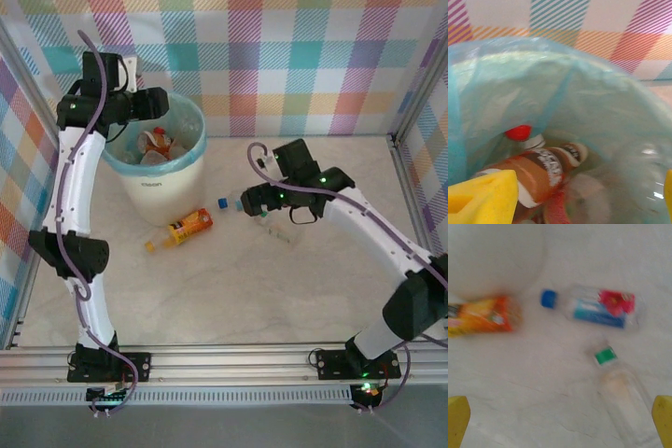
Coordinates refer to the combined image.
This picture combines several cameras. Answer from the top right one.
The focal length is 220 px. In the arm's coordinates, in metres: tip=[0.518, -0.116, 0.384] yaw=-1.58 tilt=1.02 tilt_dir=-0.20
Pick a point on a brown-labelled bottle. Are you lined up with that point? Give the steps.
Brown-labelled bottle: at (538, 167)
Spot straight below the gripper: (542, 212)
Gap right in the picture ≈ -0.012 m
Gap up in the picture ≈ 0.039 m
Picture right, in the arm's axes = (cos(yaw), sin(yaw)) = (cos(-1.58), sin(-1.58)) = (-0.009, -1.000)
Picture up, in the arm's axes = (-sin(yaw), cos(yaw)) = (1.000, -0.009)
Move = gap right × picture right + gap up × picture up = -0.012 × (-0.009, -1.000) + 0.039 × (1.000, -0.009) = (0.039, 0.012) m
Target = tip + move = (0.518, -0.116) + (0.039, 0.012) = (0.557, -0.104) m
Distance to move = √(0.039² + 0.012²) = 0.041 m
Lined up (within 0.02 m)? 0.041 ≥ 0.02, so no
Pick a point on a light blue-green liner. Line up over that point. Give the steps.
Light blue-green liner: at (581, 91)
Spot straight below the gripper: (542, 212)
Gap right in the picture ≈ 0.019 m
Gap up in the picture ≈ 0.105 m
Picture right, in the arm's axes = (cos(yaw), sin(yaw)) = (cos(-1.58), sin(-1.58)) = (-0.009, -1.000)
Picture up, in the arm's axes = (-sin(yaw), cos(yaw)) = (1.000, -0.009)
Move = gap right × picture right + gap up × picture up = 0.019 × (-0.009, -1.000) + 0.105 × (1.000, -0.009) = (0.105, -0.020) m
Target = tip + move = (0.518, -0.116) + (0.105, -0.020) = (0.623, -0.136) m
Distance to move = √(0.105² + (-0.020)²) = 0.107 m
Already lined up (within 0.02 m)? 0.107 ≥ 0.02, so no
